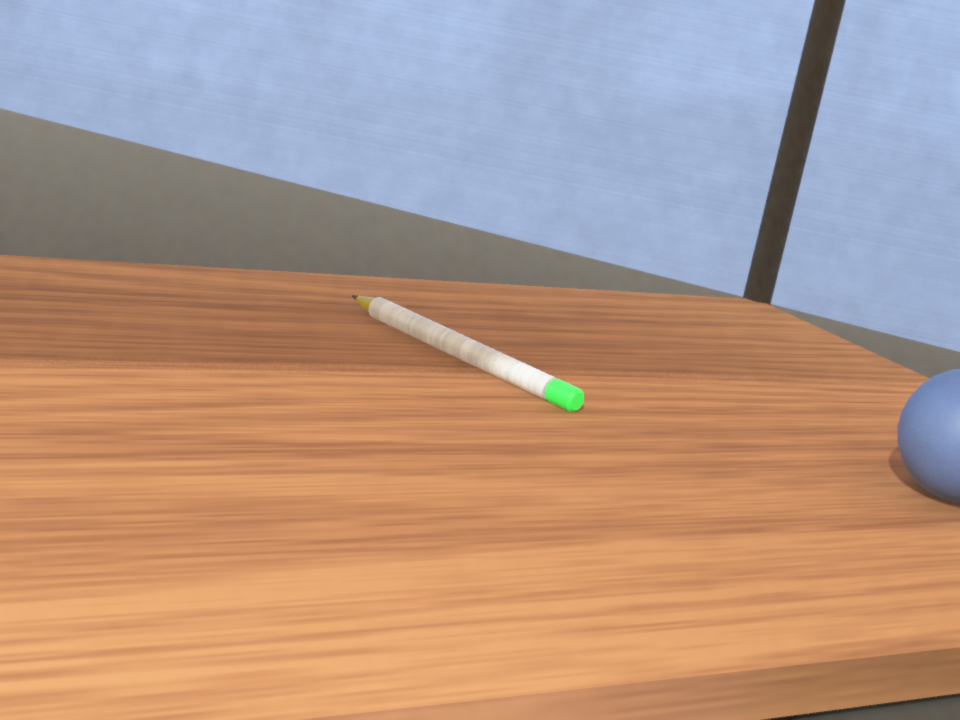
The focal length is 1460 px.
Tell me the distance from the camera to the point at (83,624).
[a] 0.142 meters [b] 0.265 meters
Answer:
[b]
How far off is the pen at (475,353) from the point at (863,186)?
[a] 5.001 meters [b] 2.358 meters
Answer:
[b]
What's the distance to the point at (723,80) from the camera position?
[a] 0.793 meters [b] 1.454 meters [c] 2.668 meters
Answer:
[c]
Quick one: depth of the point at (19,539)?
[a] 0.050 meters [b] 0.090 meters [c] 0.294 meters [d] 0.162 meters
Answer:
[c]
What depth does the camera see the pen at (475,353) at?
[a] 0.472 meters [b] 0.913 meters [c] 0.244 meters
Answer:
[a]
The point at (53,709) vs the point at (863,186), which is nearer the lens?
[a] the point at (53,709) [b] the point at (863,186)
Answer:
[a]
Check whether the distance from the camera to the point at (247,278) exceeds 0.4 meters.
[a] Yes [b] No
Answer:
[a]
What's the 3D distance the point at (247,278) to the point at (83,624)?
[a] 1.185 meters [b] 0.135 meters [c] 0.574 meters [d] 0.279 meters
Answer:
[d]
